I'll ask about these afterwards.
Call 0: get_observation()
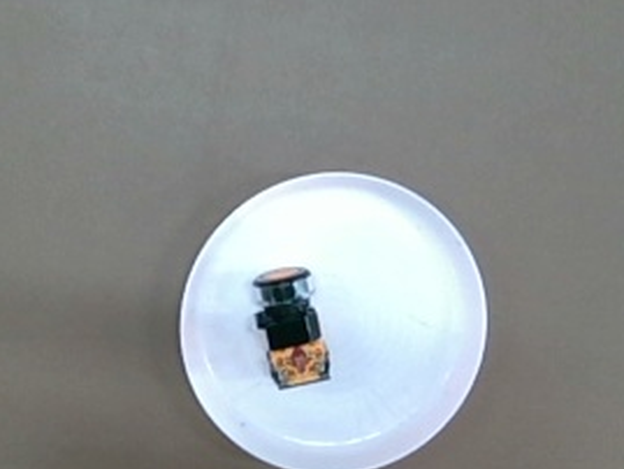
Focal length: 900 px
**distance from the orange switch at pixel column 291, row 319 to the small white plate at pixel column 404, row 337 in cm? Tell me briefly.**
Roughly 7.9 cm.

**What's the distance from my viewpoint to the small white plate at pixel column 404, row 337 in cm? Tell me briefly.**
Around 56.1 cm.

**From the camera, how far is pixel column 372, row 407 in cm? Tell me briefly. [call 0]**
Somewhere near 56.1 cm.

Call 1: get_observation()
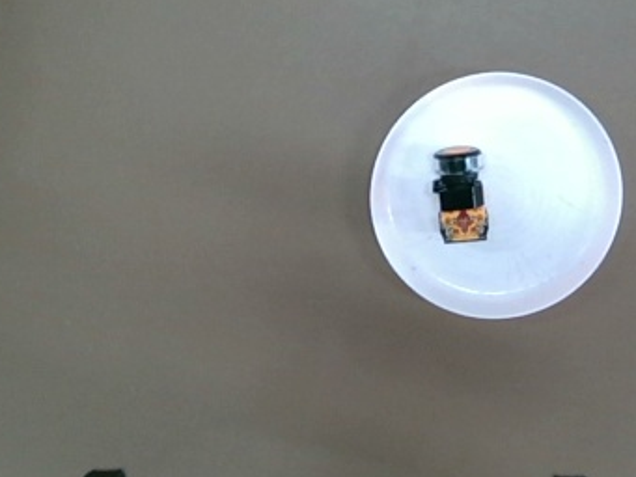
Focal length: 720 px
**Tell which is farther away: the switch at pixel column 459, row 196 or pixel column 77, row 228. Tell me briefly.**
Pixel column 77, row 228, I'd say.

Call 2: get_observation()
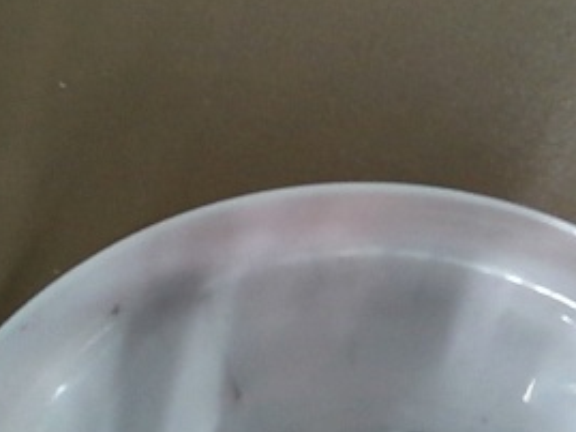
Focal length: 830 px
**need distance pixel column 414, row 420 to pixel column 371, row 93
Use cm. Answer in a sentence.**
My estimate is 6.2 cm.

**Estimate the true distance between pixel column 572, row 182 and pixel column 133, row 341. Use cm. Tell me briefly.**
Looks like 8.7 cm.

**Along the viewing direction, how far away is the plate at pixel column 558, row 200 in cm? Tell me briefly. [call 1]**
Around 52.7 cm.

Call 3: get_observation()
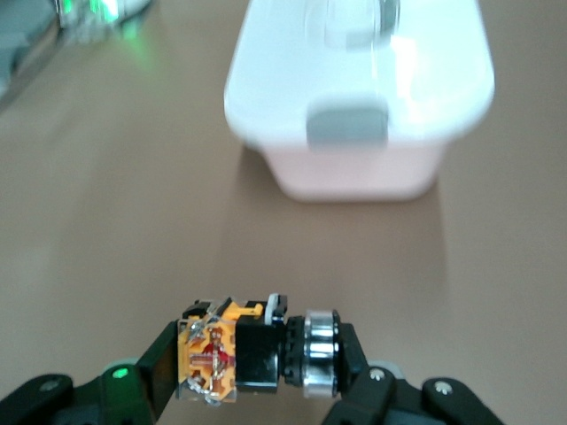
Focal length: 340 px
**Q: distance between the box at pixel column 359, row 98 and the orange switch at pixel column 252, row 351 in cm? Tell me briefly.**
21.8 cm

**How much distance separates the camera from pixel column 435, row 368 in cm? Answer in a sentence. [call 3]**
That's 30.8 cm.

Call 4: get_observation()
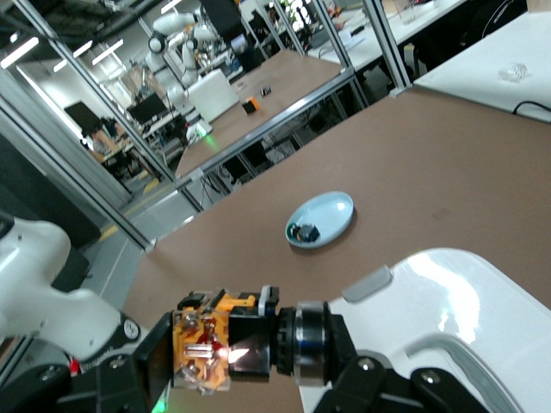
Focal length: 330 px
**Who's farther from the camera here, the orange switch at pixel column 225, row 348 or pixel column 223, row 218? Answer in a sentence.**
Pixel column 223, row 218 lies farther out.

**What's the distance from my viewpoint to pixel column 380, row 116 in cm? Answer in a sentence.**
The camera is 111.4 cm from pixel column 380, row 116.

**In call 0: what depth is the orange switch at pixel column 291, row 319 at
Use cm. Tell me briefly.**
Somewhere near 52.7 cm.

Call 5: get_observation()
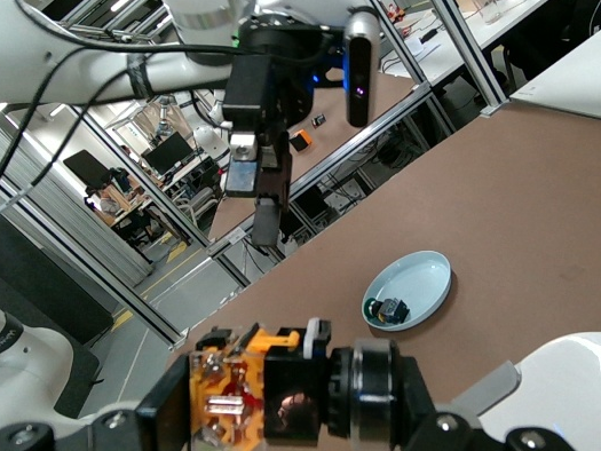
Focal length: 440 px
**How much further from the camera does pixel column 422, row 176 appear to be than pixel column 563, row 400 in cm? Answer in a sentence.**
Pixel column 422, row 176 is 81.4 cm farther back.

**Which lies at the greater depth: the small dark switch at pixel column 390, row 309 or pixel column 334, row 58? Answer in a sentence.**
The small dark switch at pixel column 390, row 309 is further away.

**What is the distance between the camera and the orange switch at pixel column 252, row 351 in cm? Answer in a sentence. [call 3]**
I'd say 13.3 cm.

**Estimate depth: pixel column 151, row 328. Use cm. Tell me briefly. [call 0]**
Estimated at 54.8 cm.

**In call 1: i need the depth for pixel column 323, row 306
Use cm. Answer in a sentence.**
I'd say 58.2 cm.

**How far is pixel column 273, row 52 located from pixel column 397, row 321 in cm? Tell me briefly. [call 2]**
About 5.6 cm apart.

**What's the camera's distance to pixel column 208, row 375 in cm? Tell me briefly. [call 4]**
13.5 cm, roughly.

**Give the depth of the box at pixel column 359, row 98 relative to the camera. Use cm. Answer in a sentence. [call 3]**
The camera is 27.7 cm from the box at pixel column 359, row 98.

